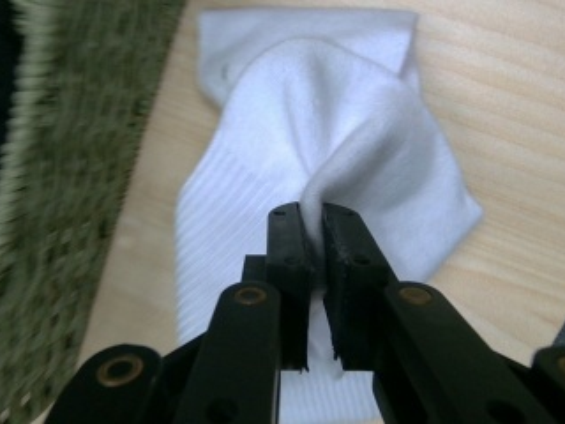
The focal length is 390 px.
Measure how far the point at (493, 336) and the point at (212, 94) are from each other. Answer in centimetres.
15
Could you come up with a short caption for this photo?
Black gripper pinching a white sock
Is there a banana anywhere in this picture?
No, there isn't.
Guess how far the white sock at (327, 140) is from the lens. Answer in centimetres.
12
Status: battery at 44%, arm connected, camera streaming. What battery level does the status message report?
44%
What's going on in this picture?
A black gripper is pinching a white sock lying on a pale wooden surface, with a greenish woven item off to the left.
What's the straight distance from the white sock at (327, 140) over to the point at (27, 352)? Answer in centimetres.
14
